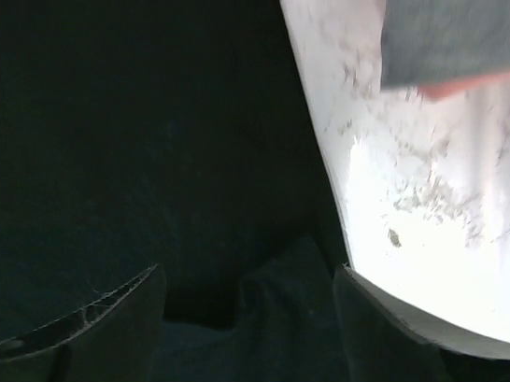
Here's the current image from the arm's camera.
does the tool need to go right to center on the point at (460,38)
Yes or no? Yes.
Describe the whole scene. A very dark, fabric-like area with some folds at the bottom fills most of the left and middle. On the right is a pale surface with dark specks and smudges, and a grey item with a reddish edge sits at the top right. Two dark gripper fingers reach in from the bottom corners.
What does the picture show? It shows a close view of dark fabric-like material beside a white, marked surface, with two dark gripper fingers at the bottom edge.
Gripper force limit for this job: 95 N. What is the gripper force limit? The gripper force limit is 95 N.
